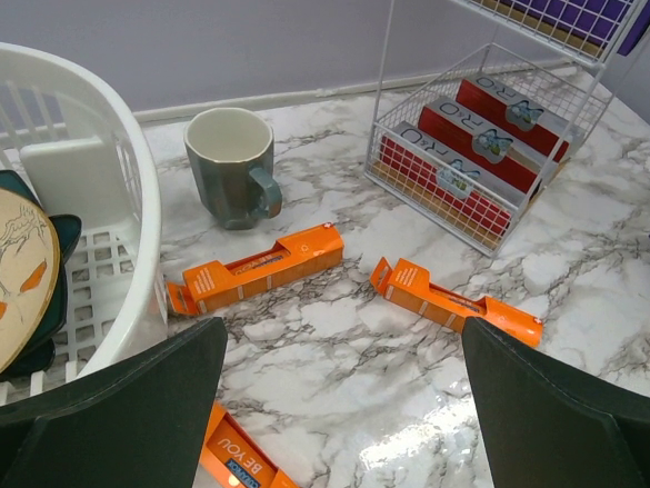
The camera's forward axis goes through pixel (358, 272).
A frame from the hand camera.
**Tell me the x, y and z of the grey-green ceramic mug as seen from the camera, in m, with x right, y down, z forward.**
-0.133, -0.135, 0.442

